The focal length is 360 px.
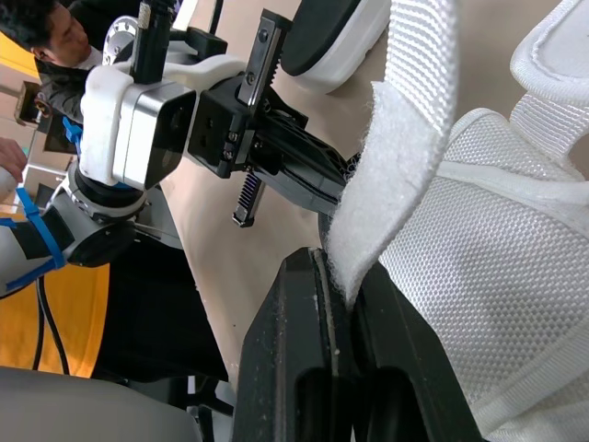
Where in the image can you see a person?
(42, 36)

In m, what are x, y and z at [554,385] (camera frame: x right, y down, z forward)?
(0.074, 0.046, 0.102)

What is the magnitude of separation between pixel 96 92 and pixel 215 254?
0.206 m

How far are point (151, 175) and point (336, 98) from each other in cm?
15.1

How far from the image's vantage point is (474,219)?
12.9 cm

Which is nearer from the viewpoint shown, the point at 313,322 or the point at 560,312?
the point at 313,322

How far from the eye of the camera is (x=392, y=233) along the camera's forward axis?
0.204 feet

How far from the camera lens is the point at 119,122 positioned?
0.144 m

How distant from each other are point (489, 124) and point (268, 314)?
0.128m

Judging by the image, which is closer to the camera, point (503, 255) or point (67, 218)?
point (503, 255)

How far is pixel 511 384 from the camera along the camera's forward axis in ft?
0.345

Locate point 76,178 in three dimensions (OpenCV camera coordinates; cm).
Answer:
(-17.4, -3.7, 28.5)

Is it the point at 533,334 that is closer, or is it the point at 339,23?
the point at 533,334

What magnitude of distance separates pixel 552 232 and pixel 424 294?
45mm

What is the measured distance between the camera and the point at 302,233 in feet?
0.805

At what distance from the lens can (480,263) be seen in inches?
4.78

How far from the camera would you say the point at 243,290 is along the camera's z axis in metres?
0.286

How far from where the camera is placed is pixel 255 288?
27.3 cm
